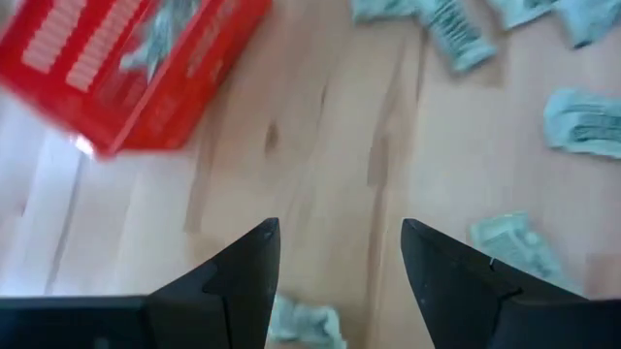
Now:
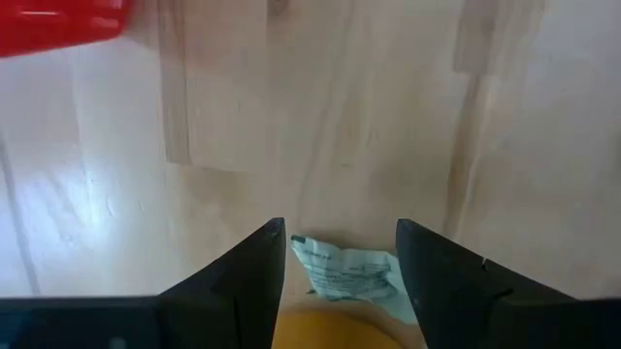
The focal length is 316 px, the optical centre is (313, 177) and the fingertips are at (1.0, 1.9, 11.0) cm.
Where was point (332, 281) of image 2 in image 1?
[283, 327]
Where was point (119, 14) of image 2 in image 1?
[182, 139]
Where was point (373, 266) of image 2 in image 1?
[316, 317]
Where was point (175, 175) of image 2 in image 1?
[185, 241]
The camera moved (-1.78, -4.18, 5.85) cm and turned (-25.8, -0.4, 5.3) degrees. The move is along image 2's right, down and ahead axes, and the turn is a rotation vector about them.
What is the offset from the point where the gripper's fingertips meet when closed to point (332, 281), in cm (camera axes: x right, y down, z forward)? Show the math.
In image 1: (283, 327)
Lens distortion: small
Corrected for the turn = (283, 327) rotated by (25.8, 0.4, -5.3) degrees = (294, 177)
Disparity in y = 177 − 281 = -104 px
Pixels from centre = 177 − 177 = 0 px
Depth = (focal length × move down − pixels from centre × move ahead) / disparity = (316 × (-4.18) − 0 × 5.85) / (-104) = (-1320.88 − 0) / (-104) = -1320.88 / (-104) = 12.7 cm
Right of the camera = (x − centre x) × depth / focal length = (332 − 313) × 12.7 / 316 = 0.8 cm
Down from the camera = (y − centre y) × depth / focal length = (281 − 177) × 12.7 / 316 = 4.2 cm
From the fingertips = (right, down, depth) − fingertips = (0.8, 4.2, 12.7) − (1.0, 1.9, 11.0) = (-0.2, 2.3, 1.7) cm
Would closing now pinch that exact spot? no
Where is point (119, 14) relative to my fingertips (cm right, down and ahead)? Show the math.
In image 1: (182, 139)
Lens distortion: small
Corrected for the turn = (182, 139) rotated by (25.8, 0.4, -5.3) degrees = (152, -9)
Disparity in x = 152 − 119 = 33 px
Pixels from centre = 152 − 313 = -161 px
Depth = (focal length × move right − pixels from centre × move ahead) / disparity = (316 × (-1.78) − (-161) × 5.85) / 33 = (-562.48 − (-941.85)) / 33 = 379.37 / 33 = 11.5 cm
Right of the camera ≈ -7.2 cm
Down from the camera ≈ -6.0 cm
From the fingertips = (right, down, depth) − fingertips = (-7.2, -6.0, 11.5) − (1.0, 1.9, 11.0) = (-8.2, -7.9, 0.5) cm
Would closing now pinch that exact spot? no
